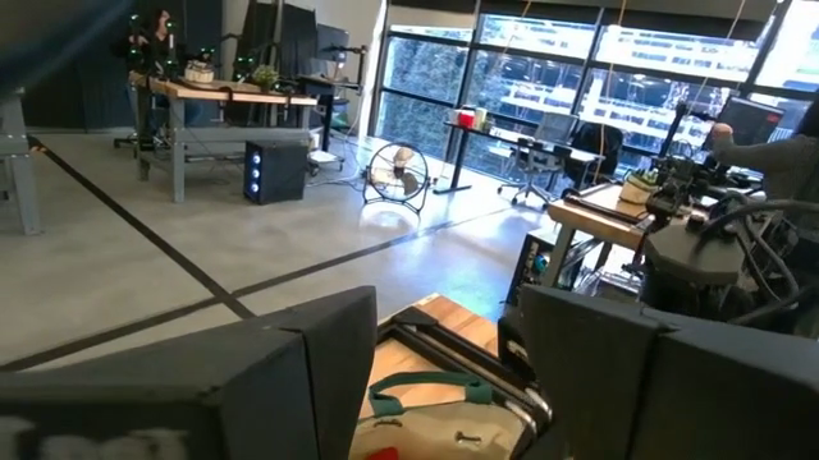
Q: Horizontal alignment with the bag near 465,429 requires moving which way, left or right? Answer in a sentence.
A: To reach the bag near 465,429, the hand has to go right.
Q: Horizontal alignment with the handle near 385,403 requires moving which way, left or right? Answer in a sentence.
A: To reach the handle near 385,403, the hand has to go left.
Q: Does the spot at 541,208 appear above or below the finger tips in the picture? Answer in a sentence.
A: The spot at 541,208 appears above the finger tips in the picture.
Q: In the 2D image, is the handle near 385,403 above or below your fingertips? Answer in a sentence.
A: In the 2D image, the handle near 385,403 is below the fingertips.
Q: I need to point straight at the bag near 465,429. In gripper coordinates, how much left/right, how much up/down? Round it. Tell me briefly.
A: Move 4 cm right and 24 cm down.
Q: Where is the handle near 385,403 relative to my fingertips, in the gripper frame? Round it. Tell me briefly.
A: Move 3 cm left, 21 cm down and 20 cm forward.
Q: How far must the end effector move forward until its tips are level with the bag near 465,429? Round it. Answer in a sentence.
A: Measured along the approach axis, the fingertips are short of the bag near 465,429 by 19 cm.
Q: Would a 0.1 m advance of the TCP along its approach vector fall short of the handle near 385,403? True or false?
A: True
